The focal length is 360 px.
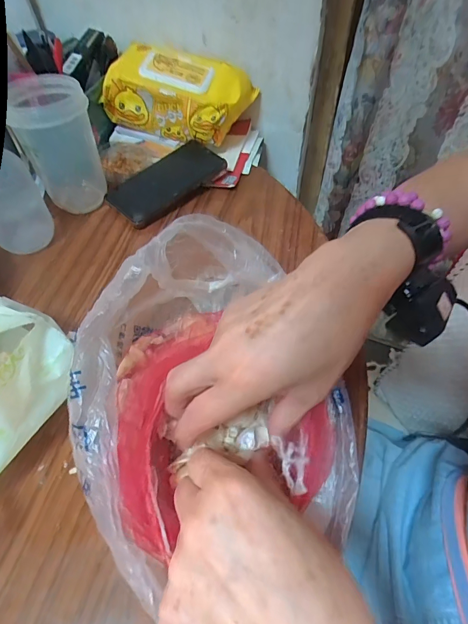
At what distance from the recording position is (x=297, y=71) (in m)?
0.524

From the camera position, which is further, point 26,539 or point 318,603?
point 26,539

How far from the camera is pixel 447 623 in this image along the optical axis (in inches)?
11.74

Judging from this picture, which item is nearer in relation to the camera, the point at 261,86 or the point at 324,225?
the point at 261,86

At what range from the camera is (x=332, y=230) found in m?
0.896

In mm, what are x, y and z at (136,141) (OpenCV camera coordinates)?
(-142, -248, 531)

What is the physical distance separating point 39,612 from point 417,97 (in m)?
0.840

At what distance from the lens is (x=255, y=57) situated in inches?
20.98

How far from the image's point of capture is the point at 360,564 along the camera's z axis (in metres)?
0.437

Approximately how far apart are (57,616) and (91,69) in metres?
0.607

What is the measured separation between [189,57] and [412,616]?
2.321ft

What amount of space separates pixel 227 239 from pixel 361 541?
0.408m

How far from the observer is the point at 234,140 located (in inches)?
23.17

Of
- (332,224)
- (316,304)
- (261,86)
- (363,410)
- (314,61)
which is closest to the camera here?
(316,304)

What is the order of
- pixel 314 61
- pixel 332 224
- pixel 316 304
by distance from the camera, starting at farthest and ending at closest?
1. pixel 332 224
2. pixel 314 61
3. pixel 316 304

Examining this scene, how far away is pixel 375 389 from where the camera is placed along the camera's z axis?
0.650m

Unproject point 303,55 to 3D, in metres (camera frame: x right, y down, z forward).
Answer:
(0.095, -0.350, 0.497)

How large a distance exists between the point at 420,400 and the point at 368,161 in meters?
0.496

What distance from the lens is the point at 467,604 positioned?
29.3 centimetres

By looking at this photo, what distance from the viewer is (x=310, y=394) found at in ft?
0.767

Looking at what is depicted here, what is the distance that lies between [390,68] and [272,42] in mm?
235

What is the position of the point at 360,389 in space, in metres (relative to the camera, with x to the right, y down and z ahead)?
(0.109, 0.066, 0.312)

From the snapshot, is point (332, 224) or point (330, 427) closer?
point (330, 427)
